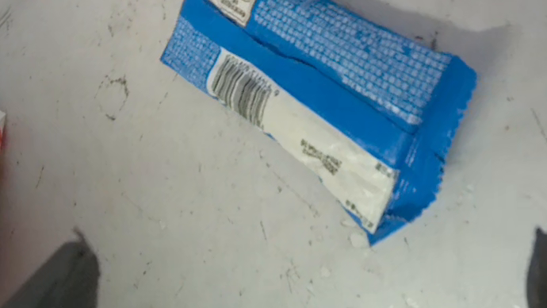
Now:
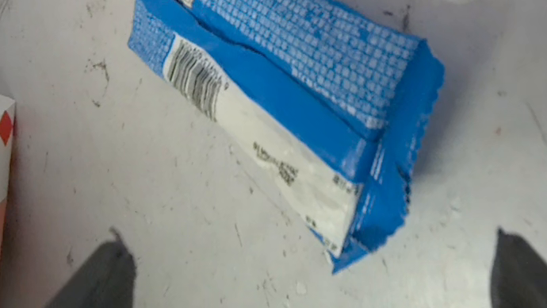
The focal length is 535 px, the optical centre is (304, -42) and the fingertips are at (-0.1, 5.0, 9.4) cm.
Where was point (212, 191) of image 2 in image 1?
[238, 193]
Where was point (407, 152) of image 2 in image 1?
[443, 141]
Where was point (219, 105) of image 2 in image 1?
[267, 110]
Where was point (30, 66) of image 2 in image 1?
[31, 82]
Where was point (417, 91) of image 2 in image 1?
[452, 94]
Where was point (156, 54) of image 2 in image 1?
[199, 67]
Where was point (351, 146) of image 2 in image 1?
[394, 138]
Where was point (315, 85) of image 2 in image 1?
[364, 90]
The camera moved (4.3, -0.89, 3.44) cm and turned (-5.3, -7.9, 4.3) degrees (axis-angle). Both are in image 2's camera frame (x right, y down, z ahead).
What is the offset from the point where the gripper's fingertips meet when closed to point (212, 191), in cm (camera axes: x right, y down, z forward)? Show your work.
In image 1: (238, 193)
Lens distortion: small
Without the rotation = (238, 193) rotated by (5.3, 7.9, -4.3) degrees = (328, 136)
Parallax in x = 328 - 212 = 116 px
Pixels from centre = 328 - 304 = 24 px
Depth = (focal length × move right - pixels from centre × move ahead) / parallax = (535 × 4.3 - 24 × 3.44) / 116 = (2300.5 - 82.56) / 116 = 2217.94 / 116 = 19.1 cm
Right of the camera ≈ -3.3 cm
Down from the camera ≈ 7.8 cm
Offset = (right, down, depth) - fingertips = (-3.3, 7.8, 19.1) - (-0.1, 5.0, 9.4) = (-3.2, 2.8, 9.7) cm
If I closed now, would that point be between the fingertips? no
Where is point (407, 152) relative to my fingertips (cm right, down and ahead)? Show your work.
In image 1: (443, 141)
Lens distortion: small
Without the rotation = (443, 141) rotated by (5.3, 7.9, -4.3) degrees = (532, 81)
Parallax in x = 532 - 407 = 125 px
Pixels from centre = 532 - 304 = 228 px
Depth = (focal length × move right - pixels from centre × move ahead) / parallax = (535 × 4.3 - 228 × 3.44) / 125 = (2300.5 - 784.32) / 125 = 1516.18 / 125 = 12.1 cm
Right of the camera ≈ 2.3 cm
Down from the camera ≈ 4.2 cm
Offset = (right, down, depth) - fingertips = (2.3, 4.2, 12.1) - (-0.1, 5.0, 9.4) = (2.4, -0.8, 2.7) cm
If I closed now, would that point be between the fingertips? no
